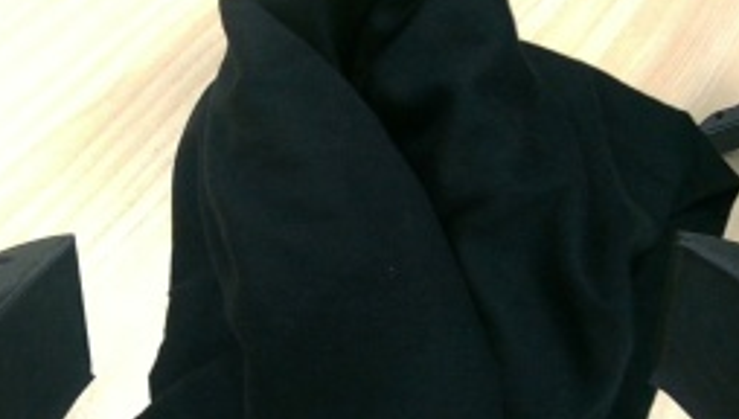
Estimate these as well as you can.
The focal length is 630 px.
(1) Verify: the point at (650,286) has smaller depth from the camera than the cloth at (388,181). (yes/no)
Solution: no
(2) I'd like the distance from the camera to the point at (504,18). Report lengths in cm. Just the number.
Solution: 18.3
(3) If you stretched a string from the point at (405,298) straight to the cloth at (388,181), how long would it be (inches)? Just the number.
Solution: 1.2
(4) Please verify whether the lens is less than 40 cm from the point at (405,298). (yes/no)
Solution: yes
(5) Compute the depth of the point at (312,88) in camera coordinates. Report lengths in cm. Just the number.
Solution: 17.0
